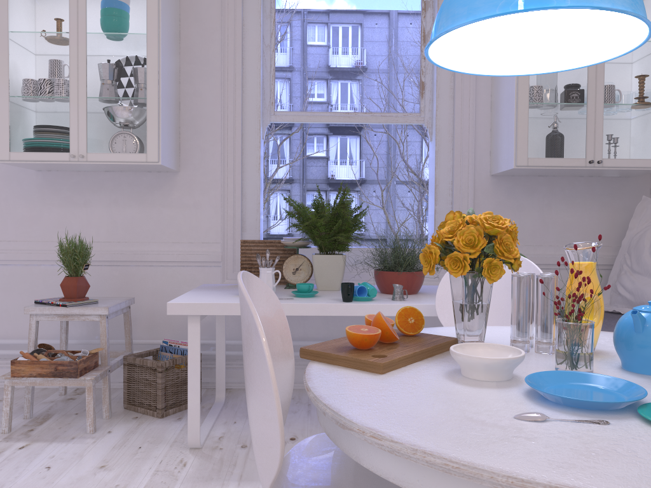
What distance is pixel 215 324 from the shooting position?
10.7 ft

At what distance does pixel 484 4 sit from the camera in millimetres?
1319

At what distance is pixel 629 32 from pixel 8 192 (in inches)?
124

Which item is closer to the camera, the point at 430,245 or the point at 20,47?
the point at 430,245

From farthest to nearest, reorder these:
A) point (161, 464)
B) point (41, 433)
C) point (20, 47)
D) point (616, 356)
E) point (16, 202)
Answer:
point (16, 202)
point (20, 47)
point (41, 433)
point (161, 464)
point (616, 356)

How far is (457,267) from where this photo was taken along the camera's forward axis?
1.31m

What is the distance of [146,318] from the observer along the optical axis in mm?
3264

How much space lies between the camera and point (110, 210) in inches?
128

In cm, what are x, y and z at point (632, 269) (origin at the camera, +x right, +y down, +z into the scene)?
(164, 14, 302)

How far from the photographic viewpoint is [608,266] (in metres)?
3.29

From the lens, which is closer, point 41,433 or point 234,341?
point 41,433

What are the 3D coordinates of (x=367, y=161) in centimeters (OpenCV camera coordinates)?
(49, -97, 660)

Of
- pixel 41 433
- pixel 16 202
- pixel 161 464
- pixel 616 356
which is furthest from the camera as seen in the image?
pixel 16 202

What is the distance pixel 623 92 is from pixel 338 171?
3.96m

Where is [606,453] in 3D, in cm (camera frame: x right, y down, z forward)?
(37, 28, 75)

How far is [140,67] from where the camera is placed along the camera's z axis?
2829mm

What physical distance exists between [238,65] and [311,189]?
340 cm

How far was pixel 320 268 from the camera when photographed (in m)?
2.69

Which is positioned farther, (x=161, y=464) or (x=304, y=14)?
(x=304, y=14)

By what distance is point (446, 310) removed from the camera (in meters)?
2.09

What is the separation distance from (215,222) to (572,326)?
2413 mm

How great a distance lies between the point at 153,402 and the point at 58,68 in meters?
1.73

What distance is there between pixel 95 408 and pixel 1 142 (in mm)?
1412
